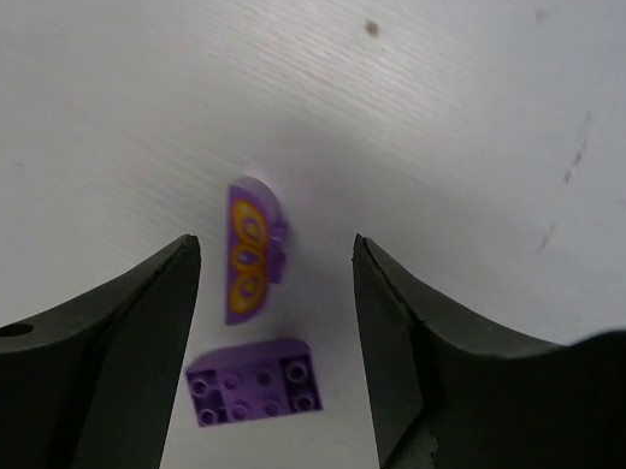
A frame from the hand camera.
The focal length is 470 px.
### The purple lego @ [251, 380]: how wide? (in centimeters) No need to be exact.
3 cm

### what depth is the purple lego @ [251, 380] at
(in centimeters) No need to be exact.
23 cm

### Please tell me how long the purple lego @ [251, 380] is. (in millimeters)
61 mm

